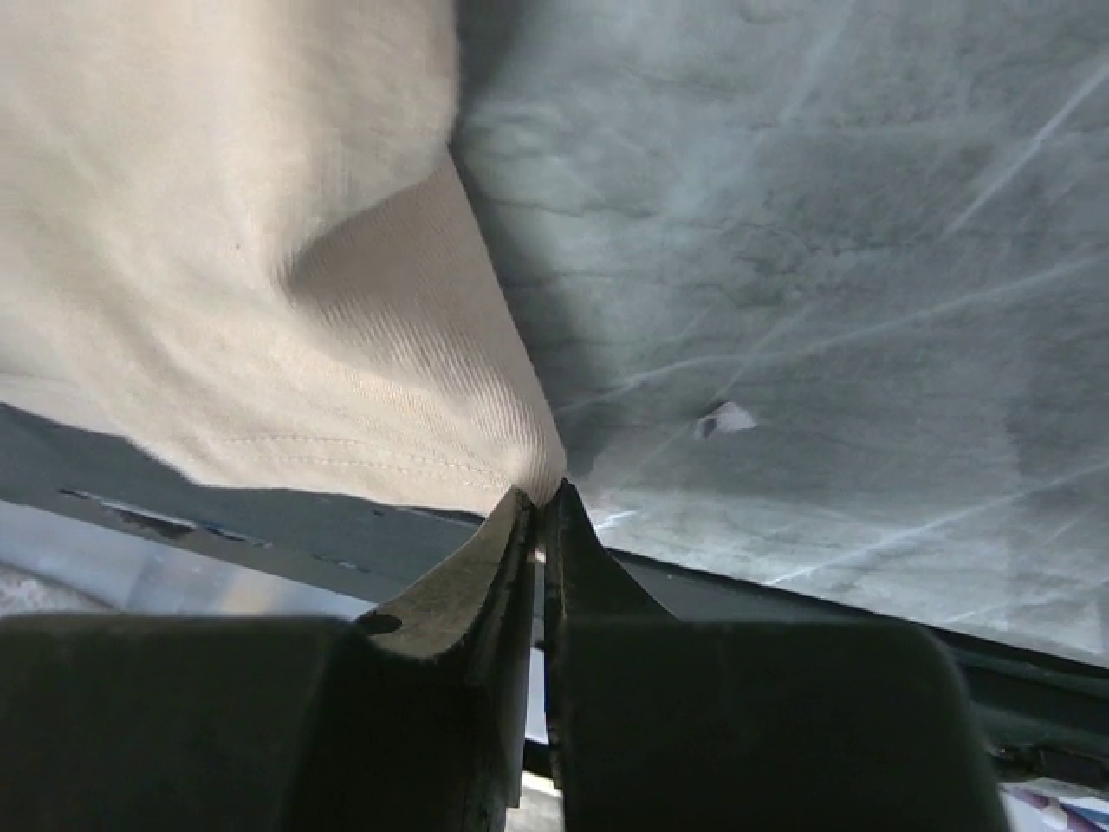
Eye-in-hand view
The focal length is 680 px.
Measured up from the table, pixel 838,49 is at 0.0 in.
